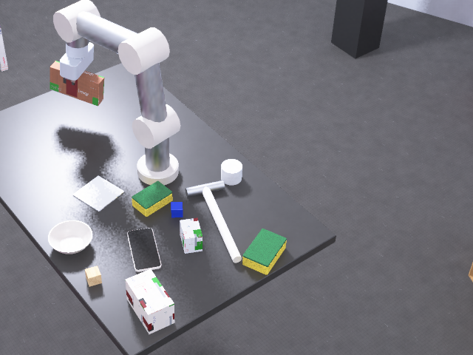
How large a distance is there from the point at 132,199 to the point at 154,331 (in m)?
0.438

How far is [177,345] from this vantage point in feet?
10.086

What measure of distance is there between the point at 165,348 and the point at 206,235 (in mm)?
943

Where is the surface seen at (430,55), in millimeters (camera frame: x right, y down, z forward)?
(1052, -663, 4518)

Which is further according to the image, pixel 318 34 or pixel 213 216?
pixel 318 34

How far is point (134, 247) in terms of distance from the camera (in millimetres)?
2211

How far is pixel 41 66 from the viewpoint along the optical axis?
431.0 cm

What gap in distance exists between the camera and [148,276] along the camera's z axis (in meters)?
2.049

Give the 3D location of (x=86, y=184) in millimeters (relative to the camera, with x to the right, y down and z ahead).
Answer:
(-429, 20, 2388)

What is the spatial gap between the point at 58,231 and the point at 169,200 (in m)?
0.319

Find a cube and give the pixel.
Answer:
(93, 276)

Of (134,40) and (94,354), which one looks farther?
(94,354)

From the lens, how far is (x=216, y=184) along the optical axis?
7.792 ft

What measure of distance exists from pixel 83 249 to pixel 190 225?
28.7cm

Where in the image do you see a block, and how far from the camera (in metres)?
(177, 209), 2.287 metres

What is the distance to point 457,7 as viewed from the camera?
4.713 metres

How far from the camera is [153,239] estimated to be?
223.5 cm

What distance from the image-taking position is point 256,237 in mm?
2213

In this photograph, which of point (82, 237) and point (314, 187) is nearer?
point (82, 237)
